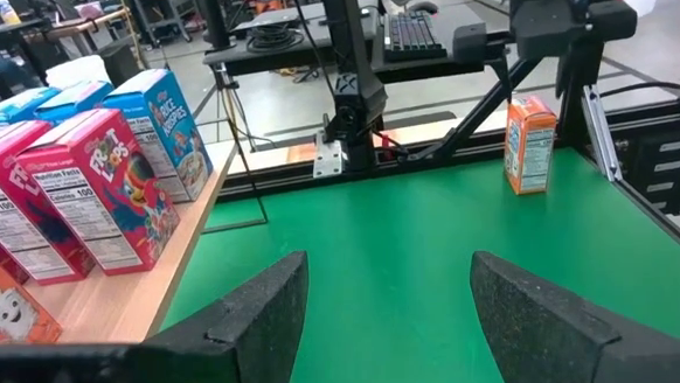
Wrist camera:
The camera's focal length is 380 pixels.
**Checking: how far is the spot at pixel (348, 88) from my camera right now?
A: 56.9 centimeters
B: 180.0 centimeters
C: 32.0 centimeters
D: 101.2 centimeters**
A: 56.9 centimeters

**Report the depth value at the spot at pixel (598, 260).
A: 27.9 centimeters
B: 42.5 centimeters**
B: 42.5 centimeters

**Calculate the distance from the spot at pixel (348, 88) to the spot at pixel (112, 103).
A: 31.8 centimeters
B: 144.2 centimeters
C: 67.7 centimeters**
A: 31.8 centimeters

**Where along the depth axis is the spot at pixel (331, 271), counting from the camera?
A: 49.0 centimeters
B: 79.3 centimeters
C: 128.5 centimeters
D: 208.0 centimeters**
A: 49.0 centimeters

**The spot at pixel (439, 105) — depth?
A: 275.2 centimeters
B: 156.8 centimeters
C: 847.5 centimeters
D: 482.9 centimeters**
A: 275.2 centimeters

